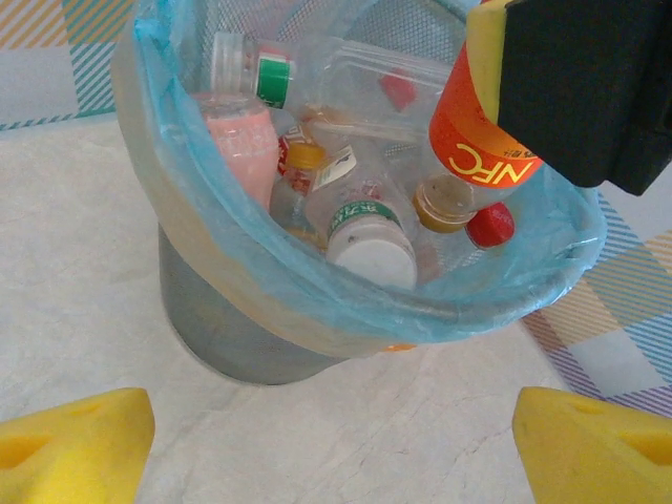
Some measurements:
- the orange-red label at [479, 126] in-plane gripper correction: right 61 mm; up 45 mm
- fingertip plane to the orange-red label at [479, 126]: 106 mm
